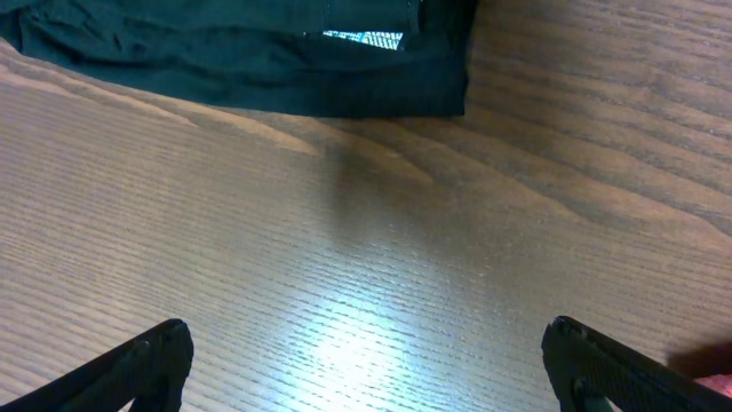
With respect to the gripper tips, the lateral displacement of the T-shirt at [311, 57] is 2.8 centimetres to the left.
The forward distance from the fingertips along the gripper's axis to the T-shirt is 12.9 centimetres.
